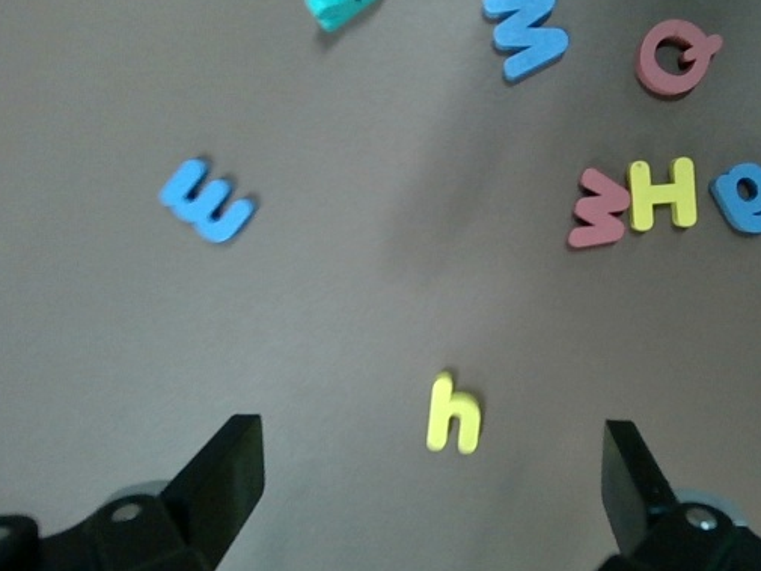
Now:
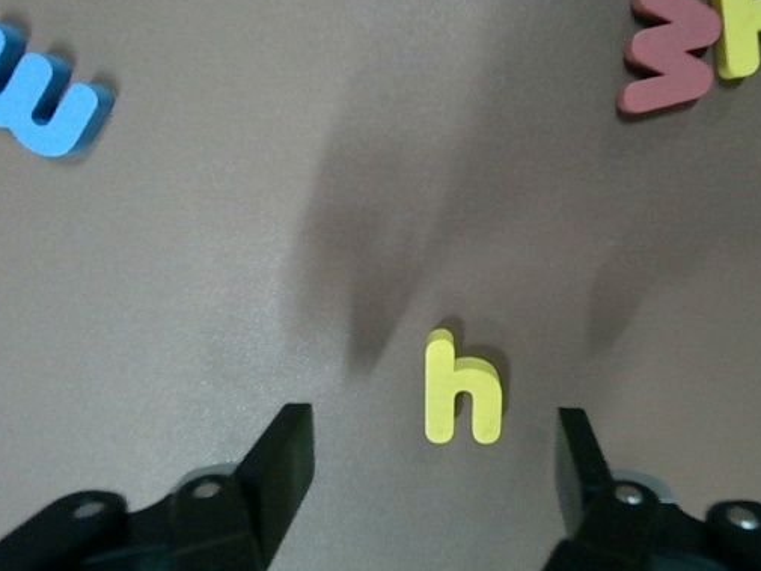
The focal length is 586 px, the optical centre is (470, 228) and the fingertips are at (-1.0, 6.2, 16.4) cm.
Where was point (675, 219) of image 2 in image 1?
[601, 314]
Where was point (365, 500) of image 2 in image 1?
[379, 489]
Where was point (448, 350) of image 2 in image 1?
[447, 386]
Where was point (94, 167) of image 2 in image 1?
[237, 250]
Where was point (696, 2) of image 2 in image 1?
[616, 184]
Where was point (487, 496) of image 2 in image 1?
[465, 491]
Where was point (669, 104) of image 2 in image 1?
[597, 243]
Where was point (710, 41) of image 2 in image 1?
[623, 208]
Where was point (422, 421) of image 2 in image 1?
[424, 435]
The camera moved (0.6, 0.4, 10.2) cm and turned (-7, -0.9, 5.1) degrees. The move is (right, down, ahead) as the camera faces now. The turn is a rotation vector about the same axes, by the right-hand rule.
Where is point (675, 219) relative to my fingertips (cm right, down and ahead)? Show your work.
Match in image 1: (601, 314)
Lens distortion: small
With the camera's turn undone = (601, 314) rotated by (7, 0.9, -5.1) degrees = (613, 230)
Disparity in x = 613 - 675 = -62 px
Pixels from centre = 613 - 470 = 143 px
Depth = (focal length × move right - pixels from centre × move ahead) / disparity = (586 × 0.6 - 143 × 10.2) / (-62) = (351.6 - 1458.6) / (-62) = -1107 / (-62) = 17.9 cm
Right of the camera = (x - centre x) × depth / focal length = (675 - 470) × 17.9 / 586 = 6.3 cm
Down from the camera = (y - centre y) × depth / focal length = (219 - 228) × 17.9 / 586 = -0.3 cm
Offset = (right, down, depth) - fingertips = (6.3, -0.3, 17.9) - (-1.0, 6.2, 16.4) = (7.3, -6.5, 1.5) cm
Between the fingers? no
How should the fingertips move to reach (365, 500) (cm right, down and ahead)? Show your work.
Match in image 1: (379, 489)
Lens distortion: small
With the camera's turn undone = (379, 489) rotated by (7, 0.9, -5.1) degrees = (412, 413)
Disparity in y = 413 - 500 = -87 px
Pixels from centre = 413 - 228 = 185 px
Depth = (focal length × move down - pixels from centre × move ahead) / disparity = (586 × 0.4 - 185 × 10.2) / (-87) = (234.4 - 1887) / (-87) = -1652.6 / (-87) = 19.0 cm
Right of the camera = (x - centre x) × depth / focal length = (365 - 470) × 19.0 / 586 = -3.4 cm
Down from the camera = (y - centre y) × depth / focal length = (500 - 228) × 19.0 / 586 = 8.8 cm
Offset = (right, down, depth) - fingertips = (-3.4, 8.8, 19.0) - (-1.0, 6.2, 16.4) = (-2.4, 2.6, 2.6) cm
Between the fingers? no
